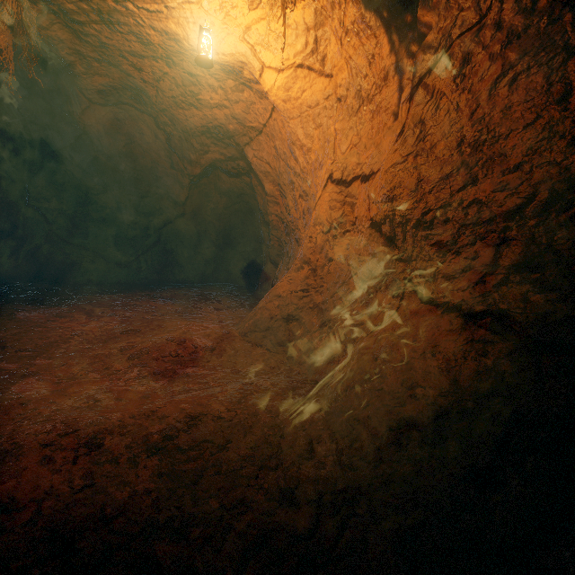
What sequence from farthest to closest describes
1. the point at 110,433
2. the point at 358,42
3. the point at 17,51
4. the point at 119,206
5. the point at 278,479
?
the point at 119,206
the point at 17,51
the point at 358,42
the point at 110,433
the point at 278,479

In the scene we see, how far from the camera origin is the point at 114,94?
257 inches

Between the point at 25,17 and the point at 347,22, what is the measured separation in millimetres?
4179

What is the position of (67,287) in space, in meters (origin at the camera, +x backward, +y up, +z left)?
(-6.33, -0.01, 4.84)

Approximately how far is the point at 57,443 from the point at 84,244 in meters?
7.53

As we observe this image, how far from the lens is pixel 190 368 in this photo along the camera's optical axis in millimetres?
3297

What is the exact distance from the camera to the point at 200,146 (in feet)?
23.7

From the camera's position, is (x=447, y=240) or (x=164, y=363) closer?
(x=447, y=240)

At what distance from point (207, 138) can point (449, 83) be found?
241 inches

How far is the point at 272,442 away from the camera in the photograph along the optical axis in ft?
5.94

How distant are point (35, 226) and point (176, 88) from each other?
5.16m

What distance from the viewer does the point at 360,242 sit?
11.1 feet

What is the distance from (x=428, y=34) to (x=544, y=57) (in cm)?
122

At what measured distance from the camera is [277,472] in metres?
1.61

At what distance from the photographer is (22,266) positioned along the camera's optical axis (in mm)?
7219

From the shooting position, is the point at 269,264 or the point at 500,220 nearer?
the point at 500,220

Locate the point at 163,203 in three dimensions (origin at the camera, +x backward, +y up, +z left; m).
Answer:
(-8.45, 2.47, 3.63)

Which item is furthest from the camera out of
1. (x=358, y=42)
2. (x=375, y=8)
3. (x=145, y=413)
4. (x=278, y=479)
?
(x=358, y=42)

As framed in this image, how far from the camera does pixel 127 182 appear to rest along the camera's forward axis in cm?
802

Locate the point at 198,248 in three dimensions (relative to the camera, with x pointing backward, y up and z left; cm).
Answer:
(-900, 122, 280)

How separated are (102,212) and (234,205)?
368 cm

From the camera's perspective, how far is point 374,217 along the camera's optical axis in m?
2.91

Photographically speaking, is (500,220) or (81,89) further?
(81,89)
